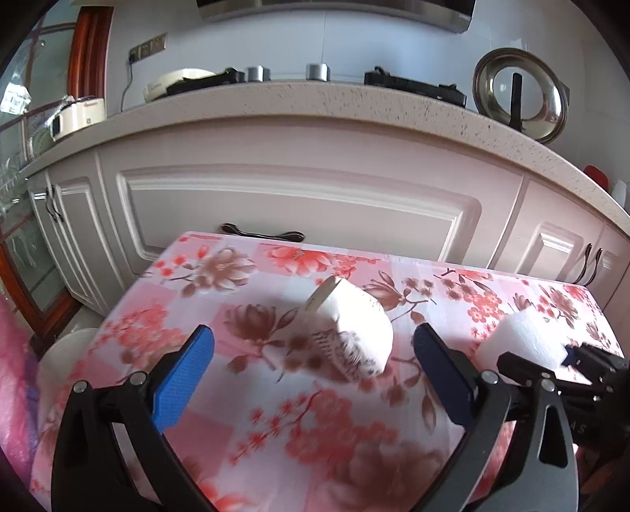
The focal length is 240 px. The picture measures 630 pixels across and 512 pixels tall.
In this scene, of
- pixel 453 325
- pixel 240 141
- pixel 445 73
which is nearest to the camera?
pixel 453 325

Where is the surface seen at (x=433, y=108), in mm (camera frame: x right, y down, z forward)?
(124, -156, 194)

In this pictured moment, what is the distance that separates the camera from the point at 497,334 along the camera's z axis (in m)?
0.148

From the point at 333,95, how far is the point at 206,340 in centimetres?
24.2

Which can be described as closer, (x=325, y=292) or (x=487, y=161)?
(x=325, y=292)

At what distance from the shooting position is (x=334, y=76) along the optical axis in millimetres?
635

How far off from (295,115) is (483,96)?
2.032ft

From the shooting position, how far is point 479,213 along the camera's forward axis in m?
0.275

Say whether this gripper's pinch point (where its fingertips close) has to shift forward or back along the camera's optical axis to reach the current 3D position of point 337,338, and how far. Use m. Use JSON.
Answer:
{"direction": "forward", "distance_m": 0.027}

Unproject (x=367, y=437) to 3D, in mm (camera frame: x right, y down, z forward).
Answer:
(36, 121, 130)

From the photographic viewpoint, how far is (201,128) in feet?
0.869

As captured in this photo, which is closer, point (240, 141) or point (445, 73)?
point (240, 141)

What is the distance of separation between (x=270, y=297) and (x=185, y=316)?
0.087 m

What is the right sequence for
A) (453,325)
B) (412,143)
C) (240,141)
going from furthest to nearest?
1. (240,141)
2. (412,143)
3. (453,325)

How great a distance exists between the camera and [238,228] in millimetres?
356

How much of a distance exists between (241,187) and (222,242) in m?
0.080

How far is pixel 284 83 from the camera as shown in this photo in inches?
8.12

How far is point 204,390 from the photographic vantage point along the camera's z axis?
15.0 cm

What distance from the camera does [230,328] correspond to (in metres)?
0.202

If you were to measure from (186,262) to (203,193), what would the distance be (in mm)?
117

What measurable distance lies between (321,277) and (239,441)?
185 millimetres

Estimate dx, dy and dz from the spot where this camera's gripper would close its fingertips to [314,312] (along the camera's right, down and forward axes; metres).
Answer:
(0.001, 0.002, 0.035)

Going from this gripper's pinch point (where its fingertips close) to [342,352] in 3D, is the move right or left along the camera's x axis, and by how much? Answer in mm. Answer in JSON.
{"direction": "right", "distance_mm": 20}

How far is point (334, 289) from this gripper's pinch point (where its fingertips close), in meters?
0.039

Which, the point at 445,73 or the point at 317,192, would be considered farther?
the point at 445,73

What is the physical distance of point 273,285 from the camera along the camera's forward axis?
0.252 m

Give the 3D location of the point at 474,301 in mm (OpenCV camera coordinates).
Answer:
(191, 50, 242)
